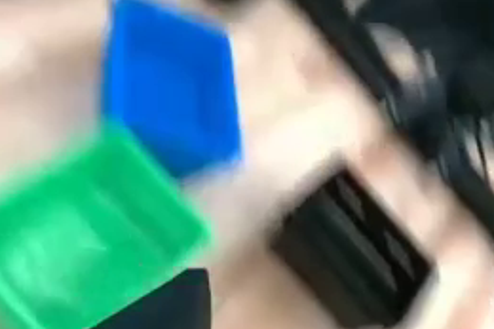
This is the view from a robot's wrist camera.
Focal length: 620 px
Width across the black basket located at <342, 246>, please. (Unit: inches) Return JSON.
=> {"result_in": 5.6}
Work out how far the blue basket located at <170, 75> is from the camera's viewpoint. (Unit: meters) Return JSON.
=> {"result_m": 0.610}
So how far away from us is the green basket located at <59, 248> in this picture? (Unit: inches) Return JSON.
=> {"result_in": 18.0}
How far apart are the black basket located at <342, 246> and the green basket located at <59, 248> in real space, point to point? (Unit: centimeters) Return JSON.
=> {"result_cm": 24.3}
